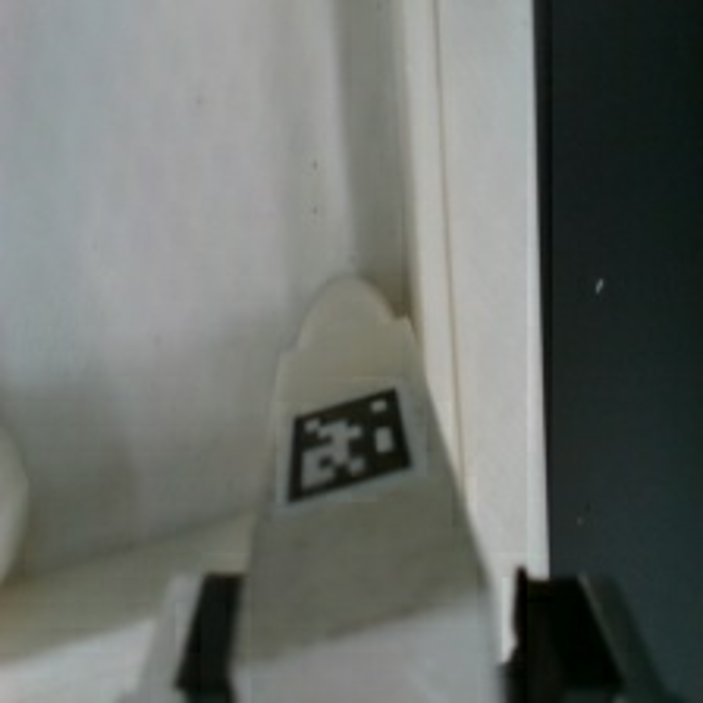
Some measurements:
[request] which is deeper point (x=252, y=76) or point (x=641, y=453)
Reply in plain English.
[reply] I'd go with point (x=641, y=453).
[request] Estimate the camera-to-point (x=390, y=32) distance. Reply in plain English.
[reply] 0.132 m, roughly.
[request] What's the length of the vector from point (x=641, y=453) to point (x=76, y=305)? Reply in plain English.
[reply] Just about 0.173 m.
